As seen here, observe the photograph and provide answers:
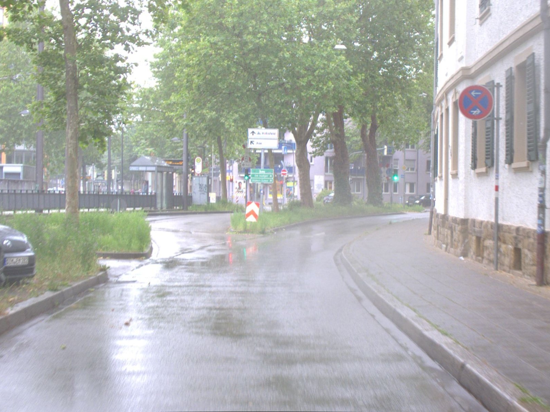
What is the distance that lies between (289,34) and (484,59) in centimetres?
3189

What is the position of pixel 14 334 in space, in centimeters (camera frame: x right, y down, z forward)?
(-251, 123, 1131)

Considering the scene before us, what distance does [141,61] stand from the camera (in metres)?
31.4

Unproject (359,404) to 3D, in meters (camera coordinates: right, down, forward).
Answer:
(0.56, 1.32, 7.93)

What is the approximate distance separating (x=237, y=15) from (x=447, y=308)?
144 feet

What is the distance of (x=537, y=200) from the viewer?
17745 mm

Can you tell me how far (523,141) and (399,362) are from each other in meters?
9.83

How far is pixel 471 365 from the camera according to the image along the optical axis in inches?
360

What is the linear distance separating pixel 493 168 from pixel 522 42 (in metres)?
3.53

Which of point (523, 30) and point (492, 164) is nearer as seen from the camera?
point (523, 30)

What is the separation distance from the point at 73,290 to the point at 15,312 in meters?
3.74

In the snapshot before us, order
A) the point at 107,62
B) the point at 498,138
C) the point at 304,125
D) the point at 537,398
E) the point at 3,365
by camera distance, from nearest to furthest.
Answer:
1. the point at 537,398
2. the point at 3,365
3. the point at 498,138
4. the point at 107,62
5. the point at 304,125

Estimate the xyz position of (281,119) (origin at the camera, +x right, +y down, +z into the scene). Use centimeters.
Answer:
(28, -409, 5597)

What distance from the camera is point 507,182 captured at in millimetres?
19760

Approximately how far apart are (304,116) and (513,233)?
37357 mm

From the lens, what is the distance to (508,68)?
2054 cm

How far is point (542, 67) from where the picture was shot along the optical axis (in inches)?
670

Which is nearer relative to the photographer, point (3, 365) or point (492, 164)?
point (3, 365)

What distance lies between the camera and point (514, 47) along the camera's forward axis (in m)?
19.6

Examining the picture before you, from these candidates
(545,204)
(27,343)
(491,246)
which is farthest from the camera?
(491,246)

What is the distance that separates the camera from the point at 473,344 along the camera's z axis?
9841 millimetres

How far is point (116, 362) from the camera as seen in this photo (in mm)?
9288
